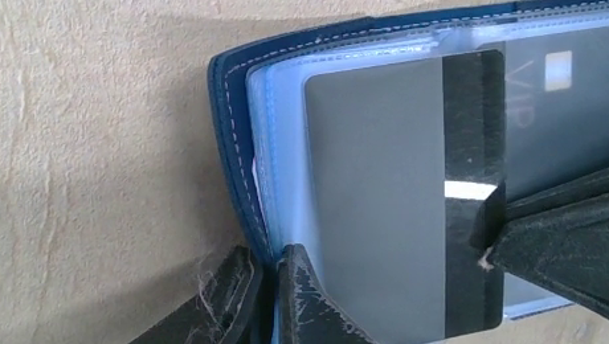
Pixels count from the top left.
Operator: Work out how far pixel (23, 339) is from the camera's viewpoint.
A) 29.7 centimetres B) 13.6 centimetres C) 64.4 centimetres D) 6.3 centimetres
Robot: B
Operator: Work out how far pixel (362, 89) is from the camera's viewpoint.
A) 2.5 centimetres B) 14.7 centimetres C) 8.2 centimetres D) 4.6 centimetres
Robot: B
Operator: Work out how far pixel (577, 13) is from the camera's viewpoint.
A) 4.4 centimetres B) 31.4 centimetres C) 16.3 centimetres D) 8.5 centimetres
Robot: C
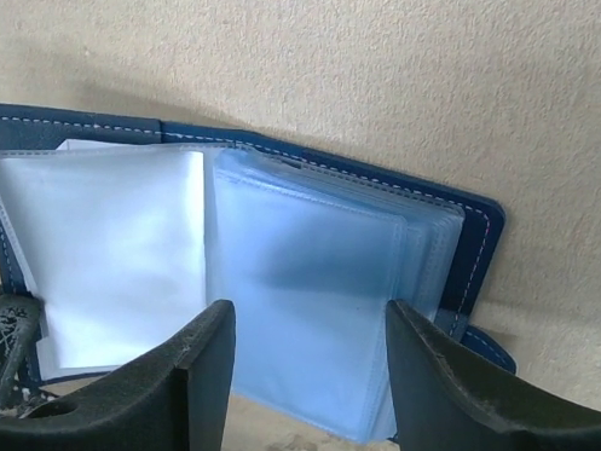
Operator: Work out how far pixel (374, 298) is from the camera's viewpoint.
A) 77.9 centimetres B) 44.6 centimetres C) 25.5 centimetres D) 14.6 centimetres
Robot: D
Operator: Work out how far pixel (283, 368) is from the camera's viewpoint.
A) 6.3 centimetres B) 17.2 centimetres C) 10.4 centimetres
Robot: B
Operator: Work out how far pixel (541, 185) is from the camera's viewpoint.
A) 3.1 centimetres B) 6.4 centimetres C) 1.5 centimetres D) 12.9 centimetres
Robot: D
